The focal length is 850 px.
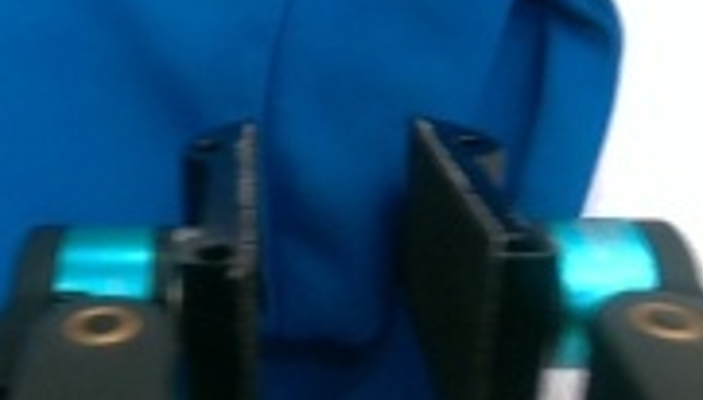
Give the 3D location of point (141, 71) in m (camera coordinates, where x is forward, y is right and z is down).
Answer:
(0.150, -0.038, -0.023)

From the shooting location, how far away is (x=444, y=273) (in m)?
0.095

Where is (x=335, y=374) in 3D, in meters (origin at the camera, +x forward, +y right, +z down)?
(0.127, -0.003, 0.026)

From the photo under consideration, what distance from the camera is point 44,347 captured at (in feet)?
0.213

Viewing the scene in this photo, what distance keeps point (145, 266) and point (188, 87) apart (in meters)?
0.068

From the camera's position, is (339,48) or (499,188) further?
(339,48)

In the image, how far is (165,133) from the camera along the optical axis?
0.147 metres

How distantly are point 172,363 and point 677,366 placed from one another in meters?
0.039

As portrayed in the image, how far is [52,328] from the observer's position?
0.222 feet

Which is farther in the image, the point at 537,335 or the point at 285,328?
the point at 285,328

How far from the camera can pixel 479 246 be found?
0.084m

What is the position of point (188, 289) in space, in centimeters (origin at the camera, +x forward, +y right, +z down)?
(7.8, -1.5, 0.8)

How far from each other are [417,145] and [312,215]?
26 millimetres

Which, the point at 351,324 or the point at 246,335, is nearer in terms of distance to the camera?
the point at 246,335

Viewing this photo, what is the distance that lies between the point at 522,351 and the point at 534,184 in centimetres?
5.0

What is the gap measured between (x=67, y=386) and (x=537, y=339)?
0.045m

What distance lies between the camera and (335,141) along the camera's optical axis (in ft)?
0.433

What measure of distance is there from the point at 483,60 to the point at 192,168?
5.6 cm

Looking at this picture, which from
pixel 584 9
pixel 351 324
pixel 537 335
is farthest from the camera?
pixel 584 9

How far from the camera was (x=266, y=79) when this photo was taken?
0.460ft

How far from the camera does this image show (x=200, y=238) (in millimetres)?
83

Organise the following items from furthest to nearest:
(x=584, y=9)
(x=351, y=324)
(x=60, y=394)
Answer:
(x=584, y=9), (x=351, y=324), (x=60, y=394)

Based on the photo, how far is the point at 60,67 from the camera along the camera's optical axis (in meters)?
0.152
